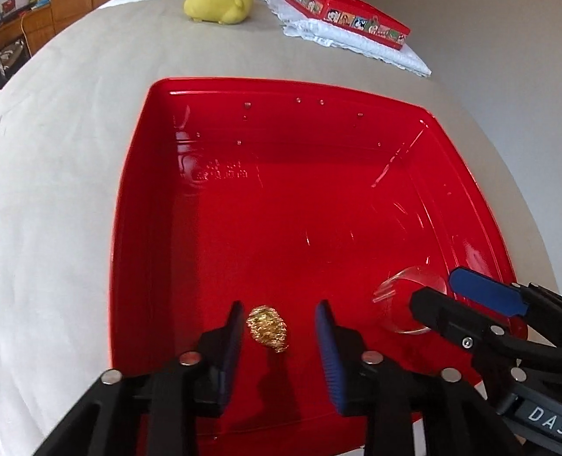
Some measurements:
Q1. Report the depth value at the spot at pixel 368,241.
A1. 207 mm

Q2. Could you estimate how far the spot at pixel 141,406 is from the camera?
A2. 59 mm

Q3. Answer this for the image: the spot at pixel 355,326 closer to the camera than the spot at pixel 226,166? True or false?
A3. true

